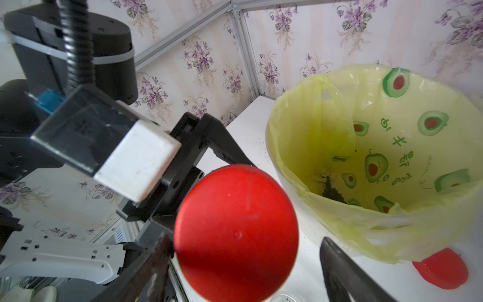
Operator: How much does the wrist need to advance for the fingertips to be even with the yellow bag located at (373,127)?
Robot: 26.1 centimeters
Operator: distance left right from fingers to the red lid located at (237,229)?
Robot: 0.4 centimeters to the left
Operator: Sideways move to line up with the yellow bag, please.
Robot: 25.7 centimeters to the right
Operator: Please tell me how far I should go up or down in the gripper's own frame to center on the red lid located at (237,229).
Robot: 1.6 centimeters up
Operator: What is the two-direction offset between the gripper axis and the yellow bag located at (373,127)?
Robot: 25.7 centimeters to the right, 2.5 centimeters down
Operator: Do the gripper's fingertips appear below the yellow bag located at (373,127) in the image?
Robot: yes
